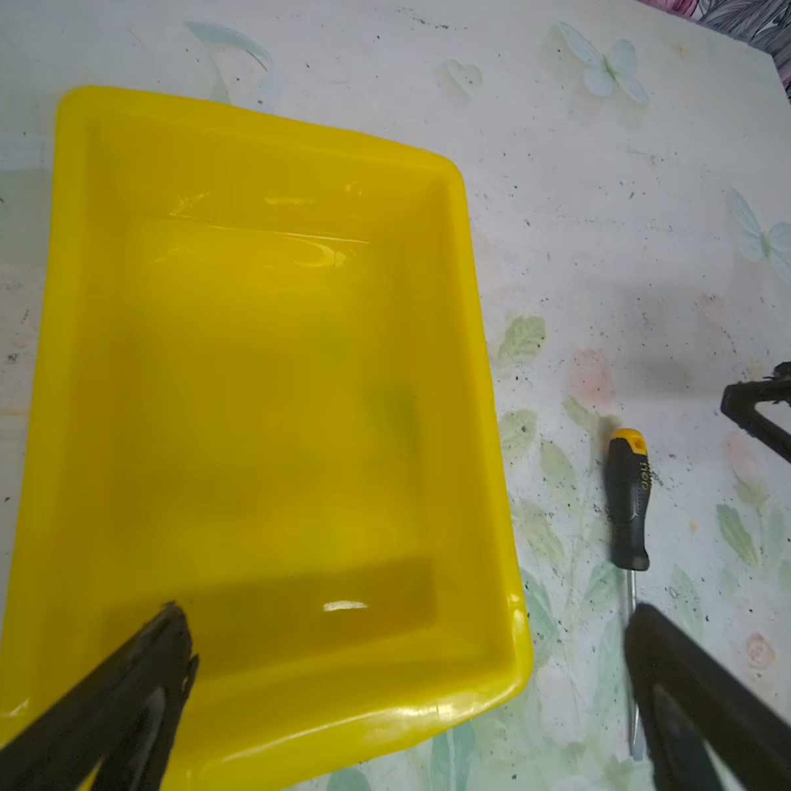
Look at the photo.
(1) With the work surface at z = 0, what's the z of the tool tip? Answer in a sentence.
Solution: The drop is 15.1 centimeters.
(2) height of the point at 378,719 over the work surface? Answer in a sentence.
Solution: Its height is 7.5 centimeters.
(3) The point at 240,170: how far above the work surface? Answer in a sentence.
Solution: Its height is 4.7 centimeters.
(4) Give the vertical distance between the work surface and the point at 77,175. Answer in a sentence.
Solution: Its height is 7.4 centimeters.
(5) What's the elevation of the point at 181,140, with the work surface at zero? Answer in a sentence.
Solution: It's 5.9 centimeters up.
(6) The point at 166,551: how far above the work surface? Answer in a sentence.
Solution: Its height is 0.0 centimeters.
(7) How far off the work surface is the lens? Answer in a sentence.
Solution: The camera is at 24.9 centimeters.
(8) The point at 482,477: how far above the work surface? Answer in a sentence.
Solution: It's 7.3 centimeters up.
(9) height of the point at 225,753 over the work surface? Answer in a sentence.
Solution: Its height is 7.3 centimeters.
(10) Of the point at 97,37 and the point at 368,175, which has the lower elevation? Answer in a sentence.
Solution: The point at 97,37 is lower.
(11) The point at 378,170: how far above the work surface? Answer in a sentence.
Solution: Its height is 6.7 centimeters.
